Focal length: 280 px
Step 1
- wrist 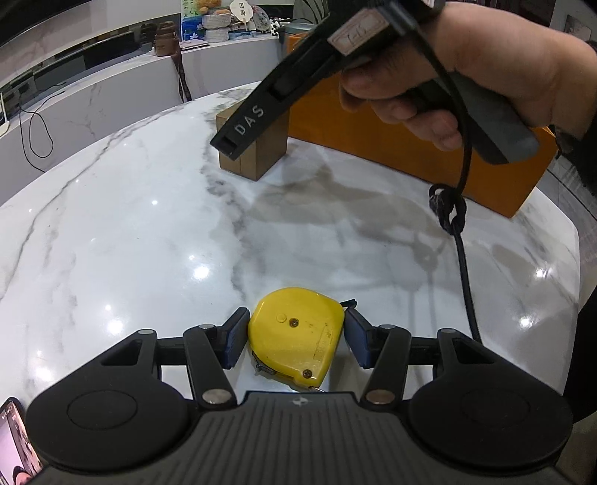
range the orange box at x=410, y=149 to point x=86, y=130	1248 mm
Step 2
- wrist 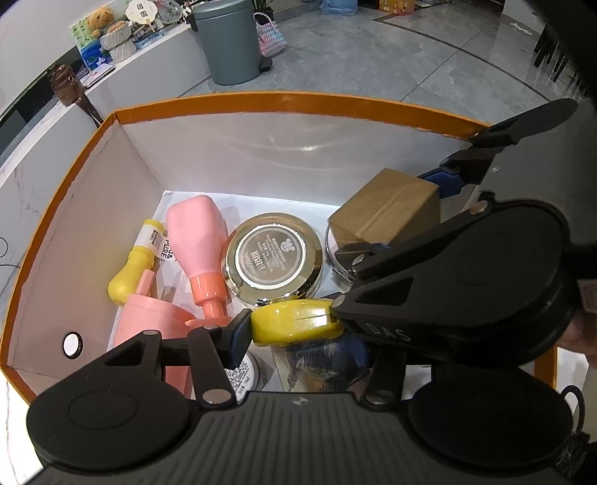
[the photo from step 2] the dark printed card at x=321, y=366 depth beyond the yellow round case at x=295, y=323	38 mm
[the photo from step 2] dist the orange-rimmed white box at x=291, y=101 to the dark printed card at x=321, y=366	165 mm
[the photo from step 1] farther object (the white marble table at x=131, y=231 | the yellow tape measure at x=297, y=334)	The white marble table
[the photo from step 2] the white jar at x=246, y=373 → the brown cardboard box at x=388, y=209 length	128 mm
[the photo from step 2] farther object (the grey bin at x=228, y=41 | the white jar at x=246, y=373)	The grey bin
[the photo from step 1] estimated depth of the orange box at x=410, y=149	255 mm
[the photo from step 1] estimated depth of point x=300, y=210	229 mm
